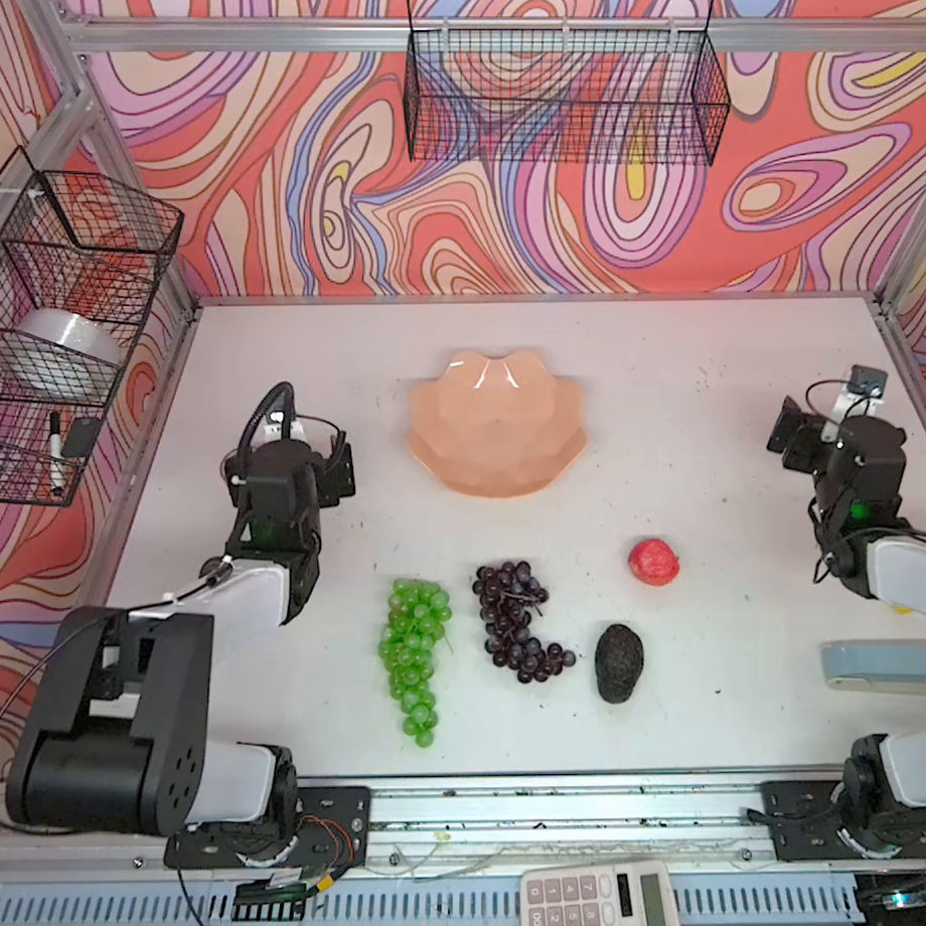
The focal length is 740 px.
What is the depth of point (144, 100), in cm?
99.3
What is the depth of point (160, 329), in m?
1.218
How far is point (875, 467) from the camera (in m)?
0.696
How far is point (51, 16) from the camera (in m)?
0.875
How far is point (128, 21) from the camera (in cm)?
91.2
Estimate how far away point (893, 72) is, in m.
0.999
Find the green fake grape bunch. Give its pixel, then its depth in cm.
(418, 609), 84.9 cm
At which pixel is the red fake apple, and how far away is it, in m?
(654, 563), 0.888 m
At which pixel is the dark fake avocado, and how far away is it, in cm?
(619, 652), 81.5 cm
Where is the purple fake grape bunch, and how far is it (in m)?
(508, 596), 0.862 m
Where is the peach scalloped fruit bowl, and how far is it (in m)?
(489, 426), 1.061 m
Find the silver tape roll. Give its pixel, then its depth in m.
(59, 337), 0.749 m
